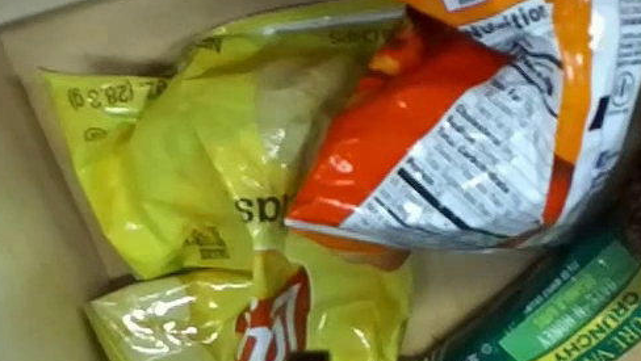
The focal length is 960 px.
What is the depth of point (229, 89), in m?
0.263
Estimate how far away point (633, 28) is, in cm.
23.1
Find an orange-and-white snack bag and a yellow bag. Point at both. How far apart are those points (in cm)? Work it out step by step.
Orange-and-white snack bag: pixel (494, 110), depth ≈ 23.1 cm
Yellow bag: pixel (217, 169), depth ≈ 26.8 cm
Gap in the image plane ≈ 7.4 cm
Depth gap = 26.8 − 23.1 = 3.7 cm
Straight-line distance = √(gap in the image plane² + depth gap²) = √(7.4² + 3.7²) = 8.3 cm
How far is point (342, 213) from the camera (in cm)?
24.3
